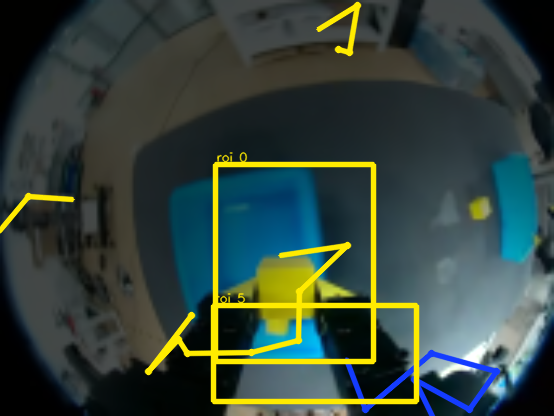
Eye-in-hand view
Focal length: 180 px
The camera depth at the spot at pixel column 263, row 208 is two hundred fifty-five millimetres.
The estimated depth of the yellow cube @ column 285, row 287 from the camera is ninety-seven millimetres.
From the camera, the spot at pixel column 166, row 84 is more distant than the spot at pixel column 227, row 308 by one thousand one hundred sixty millimetres.
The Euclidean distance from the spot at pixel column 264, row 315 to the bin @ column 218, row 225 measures one hundred ninety-two millimetres.
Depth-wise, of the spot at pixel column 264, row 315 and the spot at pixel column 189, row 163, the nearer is the spot at pixel column 264, row 315.
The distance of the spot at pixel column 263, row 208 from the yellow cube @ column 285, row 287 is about one hundred sixty-five millimetres.
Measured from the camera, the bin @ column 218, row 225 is two hundred sixty-seven millimetres away.
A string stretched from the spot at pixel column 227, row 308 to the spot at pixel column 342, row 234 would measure one hundred ninety-two millimetres.
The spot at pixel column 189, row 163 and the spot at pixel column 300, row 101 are two hundred eleven millimetres apart.
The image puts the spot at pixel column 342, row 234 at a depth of two hundred thirty-three millimetres.
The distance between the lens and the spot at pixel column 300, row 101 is two hundred fifty-six millimetres.
